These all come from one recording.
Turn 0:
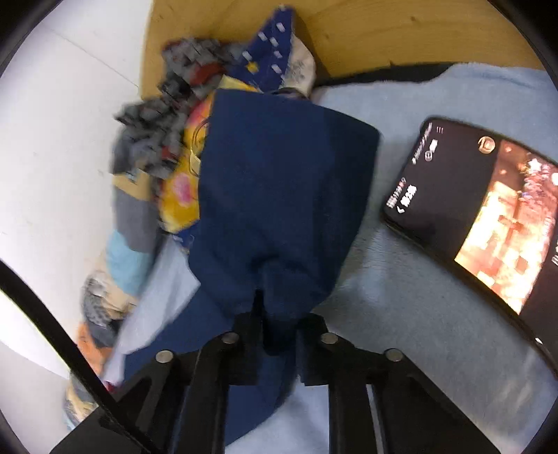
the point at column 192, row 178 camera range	23.0 cm
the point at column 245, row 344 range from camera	7.4 cm
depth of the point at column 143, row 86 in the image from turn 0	61.1 cm
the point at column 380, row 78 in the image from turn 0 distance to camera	18.6 cm
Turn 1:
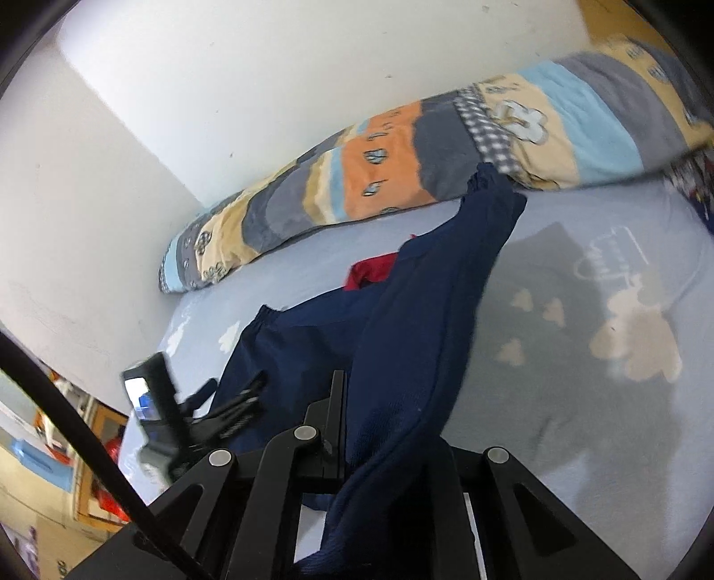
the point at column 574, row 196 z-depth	29.2 cm
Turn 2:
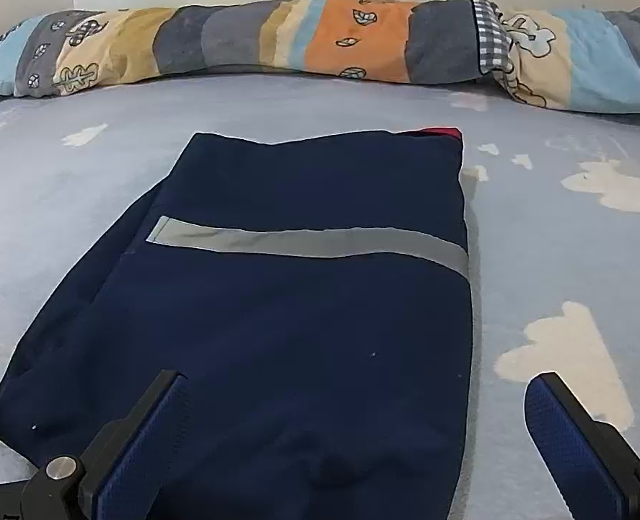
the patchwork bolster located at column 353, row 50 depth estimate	68.3 cm
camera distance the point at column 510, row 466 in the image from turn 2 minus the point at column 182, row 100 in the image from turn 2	-49.1 cm
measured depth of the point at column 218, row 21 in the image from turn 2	72.4 cm
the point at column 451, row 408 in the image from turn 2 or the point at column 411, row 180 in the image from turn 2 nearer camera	the point at column 451, row 408 in the image from turn 2
